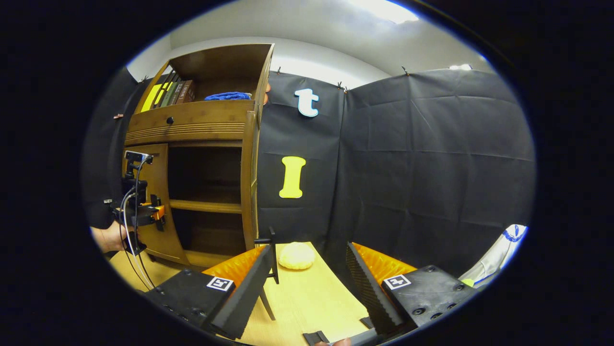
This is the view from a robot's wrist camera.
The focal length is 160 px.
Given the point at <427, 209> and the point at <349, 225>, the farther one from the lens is the point at <349, 225>.
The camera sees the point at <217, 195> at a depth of 36.3 centimetres.
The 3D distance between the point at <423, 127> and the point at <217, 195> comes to 65.5 centimetres.
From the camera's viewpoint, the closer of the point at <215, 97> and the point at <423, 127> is the point at <215, 97>.
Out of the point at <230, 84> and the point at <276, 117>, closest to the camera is the point at <230, 84>.
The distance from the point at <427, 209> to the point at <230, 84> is 78.9 centimetres.
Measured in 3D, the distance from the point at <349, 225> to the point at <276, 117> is 58.5 centimetres.
